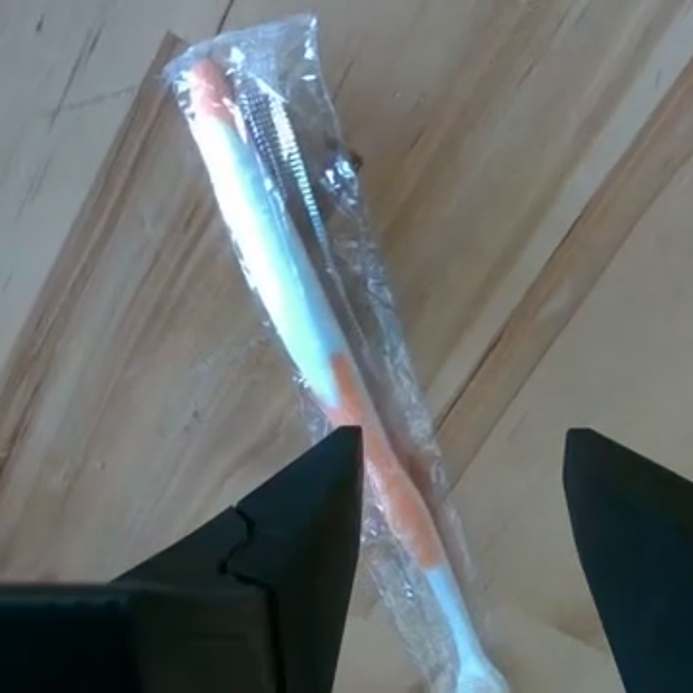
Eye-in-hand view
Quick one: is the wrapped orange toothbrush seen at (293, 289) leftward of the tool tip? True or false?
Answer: True.
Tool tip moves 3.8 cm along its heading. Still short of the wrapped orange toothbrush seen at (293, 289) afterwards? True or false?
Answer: False.
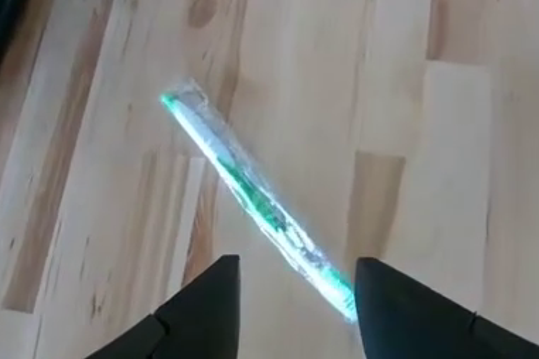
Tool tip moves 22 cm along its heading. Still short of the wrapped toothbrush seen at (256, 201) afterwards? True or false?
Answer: False.
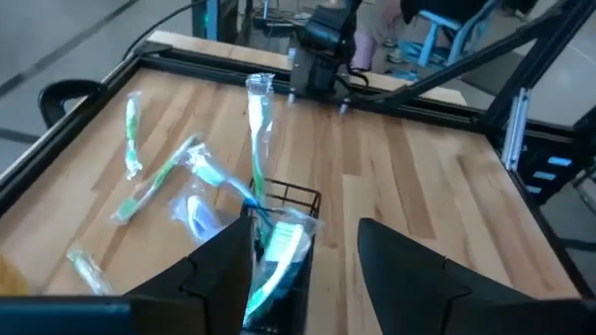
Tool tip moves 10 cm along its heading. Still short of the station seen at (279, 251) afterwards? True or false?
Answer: False.
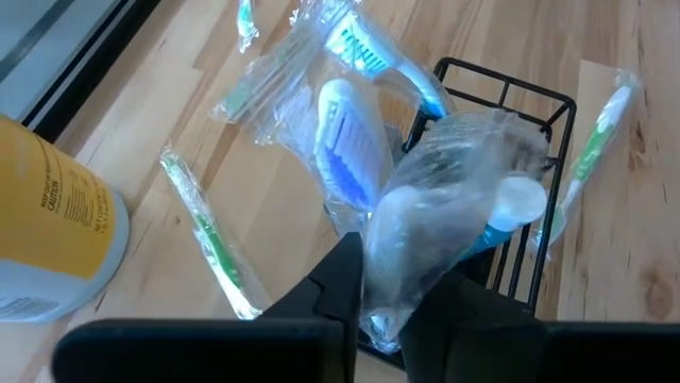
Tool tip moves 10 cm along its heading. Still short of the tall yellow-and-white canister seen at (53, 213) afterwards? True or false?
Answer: False.
